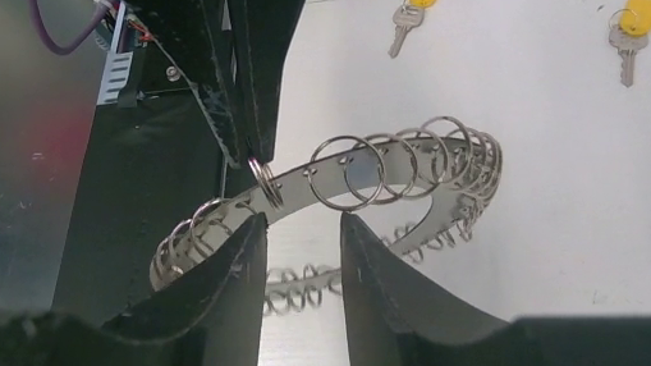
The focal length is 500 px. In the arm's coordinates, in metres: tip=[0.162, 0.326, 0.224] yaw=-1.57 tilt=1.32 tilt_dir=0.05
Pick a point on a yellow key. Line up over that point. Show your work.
Yellow key: at (640, 14)
Where the gripper would land: (371, 323)
Offset right in the picture ≈ 0.214 m
Offset up in the picture ≈ 0.213 m
Picture right, in the arm's axes = (cos(yaw), sin(yaw)) = (cos(-1.57), sin(-1.57)) = (0.001, -1.000)
Picture up, in the arm's axes = (-sin(yaw), cos(yaw)) = (1.000, 0.001)
Move = offset right × picture right + offset up × picture up = 0.214 × (0.001, -1.000) + 0.213 × (1.000, 0.001) = (0.213, -0.214) m
New position = tip + move = (0.162, 0.326) + (0.213, -0.214) = (0.375, 0.112) m
Length of the move = √(0.213² + (-0.214)²) = 0.302 m
Lined up before moving (within 0.02 m)? 0.302 ≥ 0.02, so no
